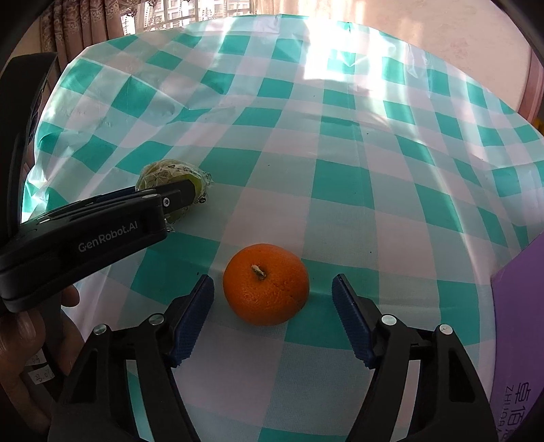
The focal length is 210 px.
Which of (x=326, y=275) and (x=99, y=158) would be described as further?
(x=99, y=158)

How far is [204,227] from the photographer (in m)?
0.151

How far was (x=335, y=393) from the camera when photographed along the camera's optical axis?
0.086m

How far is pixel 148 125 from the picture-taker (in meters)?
0.255

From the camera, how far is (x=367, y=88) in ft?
1.009

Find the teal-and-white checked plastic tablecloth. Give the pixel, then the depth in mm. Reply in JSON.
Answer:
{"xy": [340, 176], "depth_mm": 187}

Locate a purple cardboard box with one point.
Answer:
[520, 326]

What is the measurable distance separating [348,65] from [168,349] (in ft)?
1.549

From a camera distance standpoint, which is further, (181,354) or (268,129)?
(268,129)

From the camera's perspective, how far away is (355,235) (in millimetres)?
148

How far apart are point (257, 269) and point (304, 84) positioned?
0.366 m

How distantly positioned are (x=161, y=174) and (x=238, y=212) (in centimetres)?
6.6

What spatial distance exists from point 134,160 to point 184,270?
0.549 feet

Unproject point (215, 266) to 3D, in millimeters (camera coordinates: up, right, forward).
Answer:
(-27, -39, 134)

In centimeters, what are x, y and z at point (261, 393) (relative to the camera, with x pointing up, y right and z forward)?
(-9.2, -0.6, 8.8)

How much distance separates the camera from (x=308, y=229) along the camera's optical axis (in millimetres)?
151

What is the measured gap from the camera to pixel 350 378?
3.57 inches

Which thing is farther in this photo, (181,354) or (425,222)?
(425,222)

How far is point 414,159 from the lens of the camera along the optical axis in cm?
21.5
